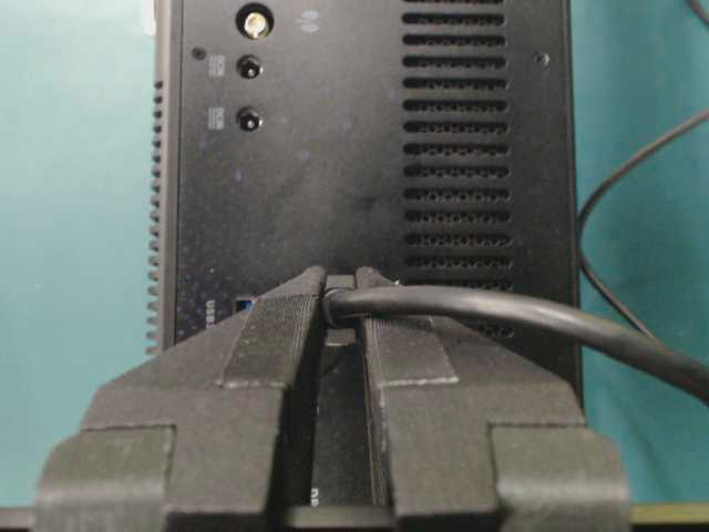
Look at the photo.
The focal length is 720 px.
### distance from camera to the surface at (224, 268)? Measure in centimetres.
19.8cm

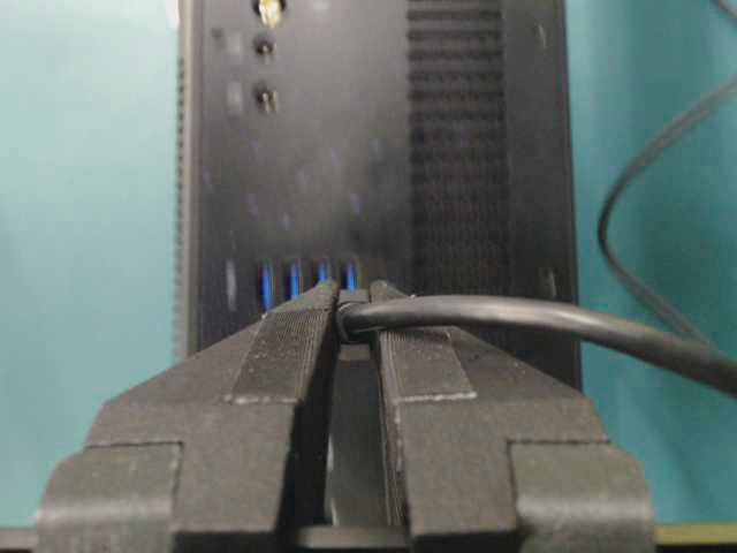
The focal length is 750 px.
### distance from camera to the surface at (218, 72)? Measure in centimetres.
23.8cm

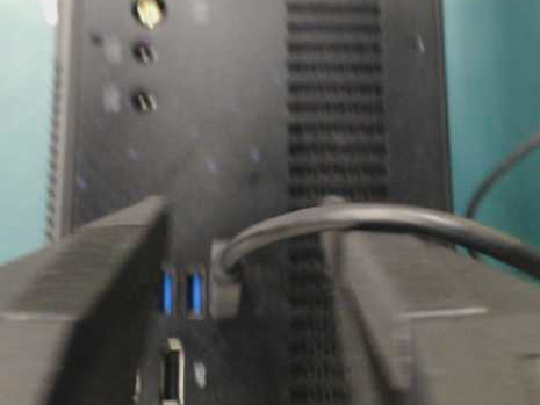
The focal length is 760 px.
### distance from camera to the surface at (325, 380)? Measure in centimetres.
21.5cm

